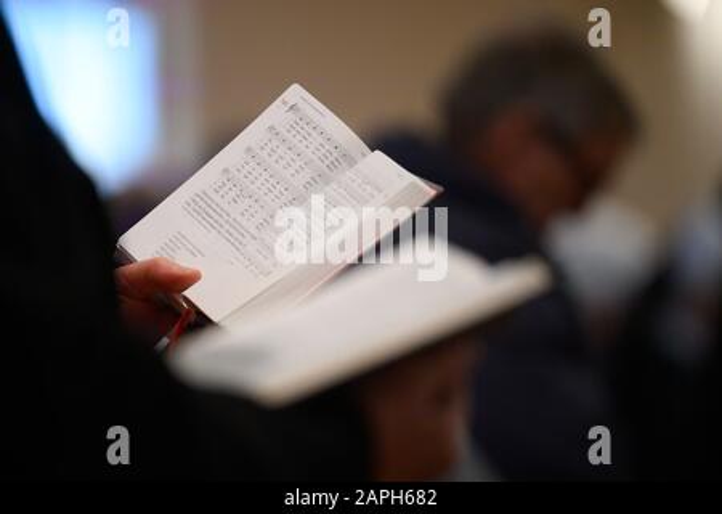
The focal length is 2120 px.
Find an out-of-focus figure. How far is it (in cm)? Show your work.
Pixel: (506, 214)
Endpoints: (519, 31), (541, 477)
Span in the image = √((541 − 519)² + (477 − 31)²) = 447 px
Real span ≈ 70.0 cm
Depth = focal length × real span ÷ span in the image = 2120 × 70.0 ÷ 447 = 332.0 cm
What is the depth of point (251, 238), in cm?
185.1
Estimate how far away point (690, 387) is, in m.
4.308
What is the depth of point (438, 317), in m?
2.551
